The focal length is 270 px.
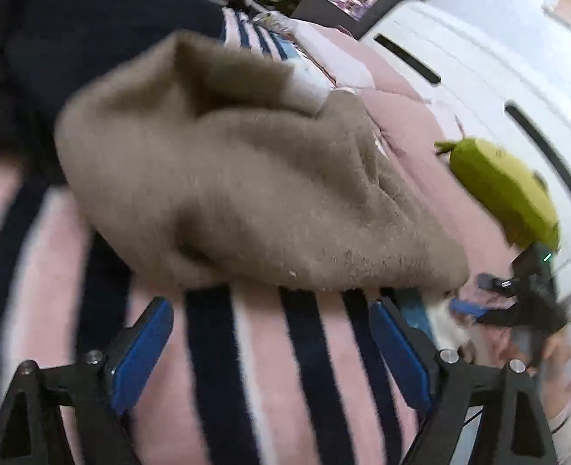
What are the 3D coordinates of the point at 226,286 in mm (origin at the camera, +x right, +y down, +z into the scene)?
(-40, 37, 178)

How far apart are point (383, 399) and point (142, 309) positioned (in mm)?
203

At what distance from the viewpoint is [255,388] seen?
14.7cm

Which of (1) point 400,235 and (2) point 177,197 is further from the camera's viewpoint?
(1) point 400,235

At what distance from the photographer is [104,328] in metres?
0.12

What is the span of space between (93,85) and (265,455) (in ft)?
0.87

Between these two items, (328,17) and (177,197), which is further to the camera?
(328,17)

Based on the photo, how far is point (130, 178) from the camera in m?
0.12

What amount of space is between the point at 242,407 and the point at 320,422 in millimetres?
59

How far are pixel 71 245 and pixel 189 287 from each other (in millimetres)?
81

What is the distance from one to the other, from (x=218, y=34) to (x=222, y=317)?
253 millimetres

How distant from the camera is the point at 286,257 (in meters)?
0.16

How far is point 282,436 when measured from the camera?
13.4 centimetres

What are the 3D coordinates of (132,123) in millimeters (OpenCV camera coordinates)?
(-93, -66, 137)

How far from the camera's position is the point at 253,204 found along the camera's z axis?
6.18 inches

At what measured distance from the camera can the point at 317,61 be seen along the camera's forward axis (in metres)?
0.80

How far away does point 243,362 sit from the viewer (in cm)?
15.4

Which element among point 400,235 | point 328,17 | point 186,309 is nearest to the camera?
point 186,309

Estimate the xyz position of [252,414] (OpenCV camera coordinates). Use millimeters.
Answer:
(-18, 109, 135)

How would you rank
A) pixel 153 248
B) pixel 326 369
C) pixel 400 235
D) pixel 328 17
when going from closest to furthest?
1. pixel 153 248
2. pixel 326 369
3. pixel 400 235
4. pixel 328 17

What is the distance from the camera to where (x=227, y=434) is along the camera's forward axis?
120mm

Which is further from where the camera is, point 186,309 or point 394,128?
point 394,128

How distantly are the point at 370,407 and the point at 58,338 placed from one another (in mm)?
224
